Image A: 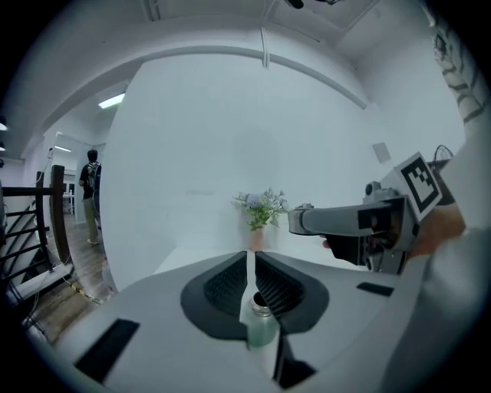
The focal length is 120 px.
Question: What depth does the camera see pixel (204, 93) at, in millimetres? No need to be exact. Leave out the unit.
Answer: 535

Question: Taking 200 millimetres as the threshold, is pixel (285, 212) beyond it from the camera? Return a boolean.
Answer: true

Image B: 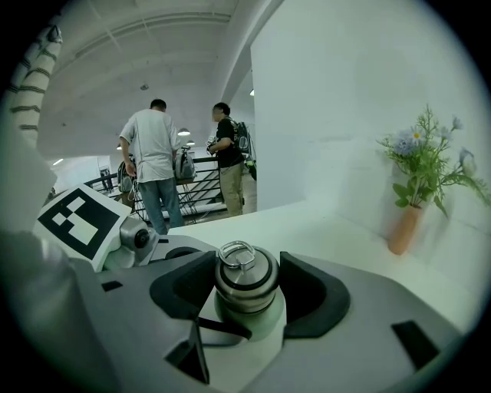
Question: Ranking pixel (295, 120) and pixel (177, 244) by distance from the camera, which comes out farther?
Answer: pixel (295, 120)

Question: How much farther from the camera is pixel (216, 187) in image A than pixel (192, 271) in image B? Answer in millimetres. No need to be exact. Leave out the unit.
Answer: 499

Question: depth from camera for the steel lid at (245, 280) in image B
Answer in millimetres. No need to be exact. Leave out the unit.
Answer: 69

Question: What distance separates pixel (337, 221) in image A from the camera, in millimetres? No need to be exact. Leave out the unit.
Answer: 101

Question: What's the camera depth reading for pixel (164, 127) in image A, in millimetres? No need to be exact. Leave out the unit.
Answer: 506

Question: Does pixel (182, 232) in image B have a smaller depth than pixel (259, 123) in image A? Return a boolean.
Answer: true

